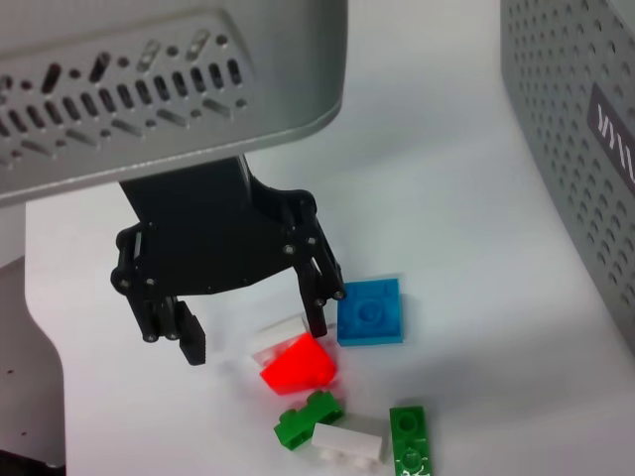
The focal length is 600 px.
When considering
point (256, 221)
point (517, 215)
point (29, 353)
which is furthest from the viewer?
point (29, 353)

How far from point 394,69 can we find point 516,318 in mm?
178

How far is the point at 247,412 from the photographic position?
0.979 ft

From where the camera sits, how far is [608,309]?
27.0 cm

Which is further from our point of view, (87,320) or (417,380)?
(87,320)

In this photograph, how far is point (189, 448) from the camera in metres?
0.297

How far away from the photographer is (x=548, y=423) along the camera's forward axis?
0.263 m

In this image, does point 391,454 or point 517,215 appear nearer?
point 391,454

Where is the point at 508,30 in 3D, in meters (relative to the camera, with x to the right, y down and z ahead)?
(0.092, -0.105, 0.303)

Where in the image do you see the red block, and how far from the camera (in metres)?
(299, 366), 0.289 metres

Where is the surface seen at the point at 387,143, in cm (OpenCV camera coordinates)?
(3.8, -5.7, 35.4)

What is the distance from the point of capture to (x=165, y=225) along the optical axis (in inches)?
8.30

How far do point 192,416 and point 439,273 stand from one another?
0.472 feet

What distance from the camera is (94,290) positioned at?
1.168 ft

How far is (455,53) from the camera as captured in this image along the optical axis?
37.3 centimetres

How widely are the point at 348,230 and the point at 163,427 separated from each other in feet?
0.461

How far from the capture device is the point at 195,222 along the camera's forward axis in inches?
8.31

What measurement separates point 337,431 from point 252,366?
0.202 feet
